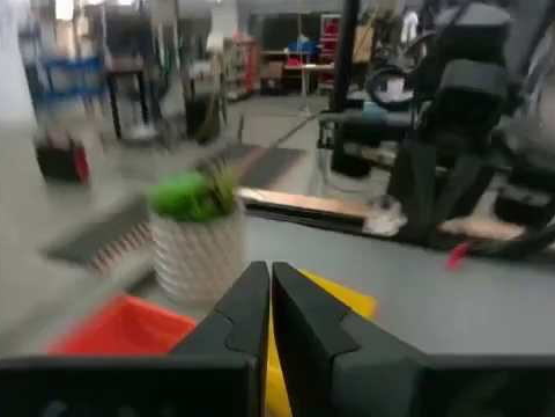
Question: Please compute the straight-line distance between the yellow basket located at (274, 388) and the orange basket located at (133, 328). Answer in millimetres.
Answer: 180mm.

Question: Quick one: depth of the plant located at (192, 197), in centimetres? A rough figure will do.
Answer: 50cm.

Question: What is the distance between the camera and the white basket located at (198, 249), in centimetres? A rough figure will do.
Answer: 49cm.

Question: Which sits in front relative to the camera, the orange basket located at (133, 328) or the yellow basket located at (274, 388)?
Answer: The yellow basket.

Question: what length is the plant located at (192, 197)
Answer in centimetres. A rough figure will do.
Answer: 11cm.

